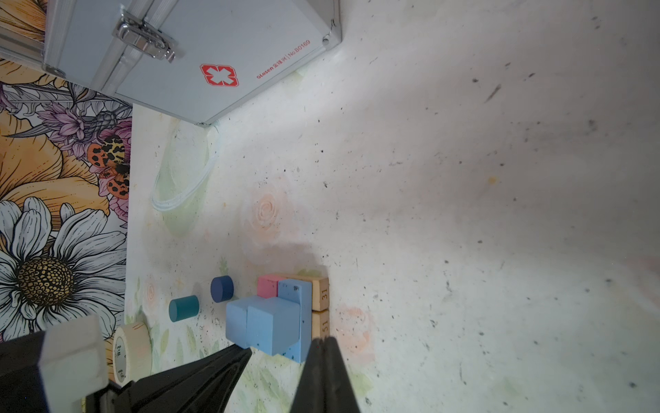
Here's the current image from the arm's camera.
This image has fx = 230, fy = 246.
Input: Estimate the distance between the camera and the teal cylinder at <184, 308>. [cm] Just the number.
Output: 33.7
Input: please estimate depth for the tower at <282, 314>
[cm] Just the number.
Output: 17.6
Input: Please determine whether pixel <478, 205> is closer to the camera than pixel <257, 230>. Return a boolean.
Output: True
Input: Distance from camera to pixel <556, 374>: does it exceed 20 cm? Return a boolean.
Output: False
